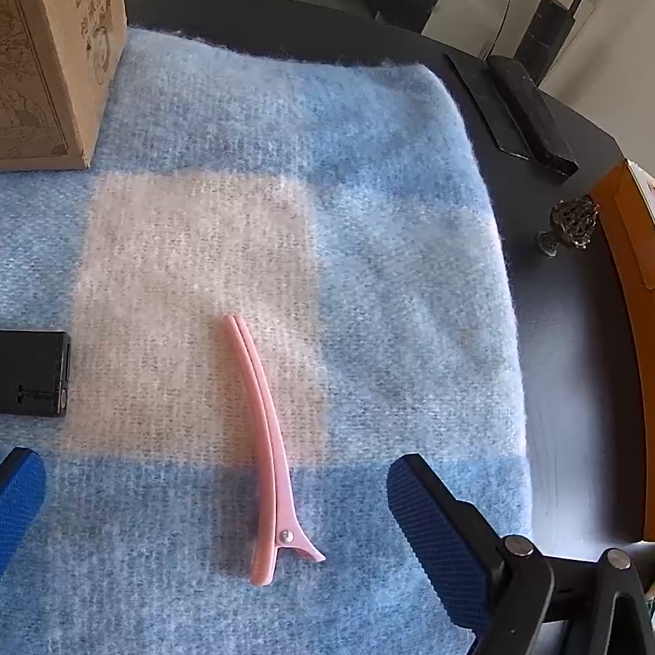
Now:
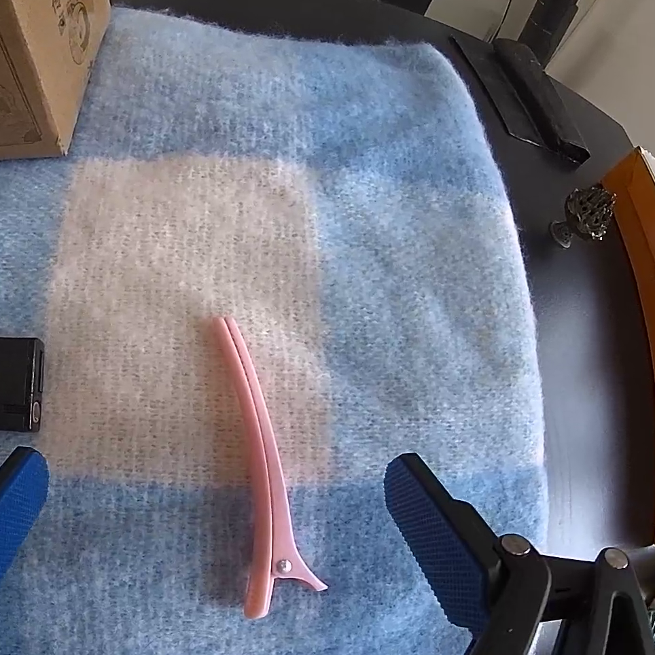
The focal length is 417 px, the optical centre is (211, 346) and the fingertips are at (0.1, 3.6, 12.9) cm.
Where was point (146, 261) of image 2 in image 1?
[163, 266]
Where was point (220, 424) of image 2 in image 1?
[229, 410]
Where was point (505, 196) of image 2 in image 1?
[489, 209]
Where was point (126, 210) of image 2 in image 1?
[144, 220]
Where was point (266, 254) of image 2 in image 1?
[270, 261]
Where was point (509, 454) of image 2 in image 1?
[492, 443]
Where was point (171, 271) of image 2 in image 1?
[186, 275]
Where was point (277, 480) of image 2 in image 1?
[279, 460]
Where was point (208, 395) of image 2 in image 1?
[218, 384]
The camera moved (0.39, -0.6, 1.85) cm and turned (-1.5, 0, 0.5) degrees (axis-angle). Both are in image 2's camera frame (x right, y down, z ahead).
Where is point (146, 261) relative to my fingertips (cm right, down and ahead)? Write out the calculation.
Same point in image 1: (163, 266)
Lens distortion: small
With the camera's turn undone = (163, 266) rotated by (1.5, 0, -0.5) degrees = (162, 255)
Parallax in x = 162 - 146 = 16 px
Pixels from centre = 162 - 211 = -49 px
Depth = (focal length · move right - pixels from centre · move ahead) / parallax = (417 · 0.39 - (-49) · 1.85) / 16 = (162.63 - (-90.65)) / 16 = 253.28 / 16 = 15.8 cm
Right of the camera = (x - centre x) · depth / focal length = (146 - 211) · 15.8 / 417 = -2.5 cm
Down from the camera = (y - centre y) · depth / focal length = (261 - 346) · 15.8 / 417 = -3.2 cm
Offset = (right, down, depth) - fingertips = (-2.5, -3.2, 15.8) - (0.1, 3.6, 12.9) = (-2.6, -6.8, 2.9) cm
Between the fingers? no
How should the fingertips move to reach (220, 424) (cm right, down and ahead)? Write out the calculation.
Same point in image 1: (229, 410)
Lens distortion: small
With the camera's turn undone = (229, 410) rotated by (1.5, 0, -0.5) degrees = (229, 399)
Parallax in y = 399 - 424 = -25 px
Pixels from centre = 399 - 346 = 53 px
Depth = (focal length · move down - pixels from centre · move ahead) / parallax = (417 · (-0.6) - 53 · 1.85) / (-25) = (-250.2 - 98.05) / (-25) = -348.25 / (-25) = 13.9 cm
Right of the camera = (x - centre x) · depth / focal length = (220 - 211) · 13.9 / 417 = 0.3 cm
Down from the camera = (y - centre y) · depth / focal length = (424 - 346) · 13.9 / 417 = 2.6 cm
Offset = (right, down, depth) - fingertips = (0.3, 2.6, 13.9) - (0.1, 3.6, 12.9) = (0.2, -1.0, 1.0) cm
Between the fingers? maybe
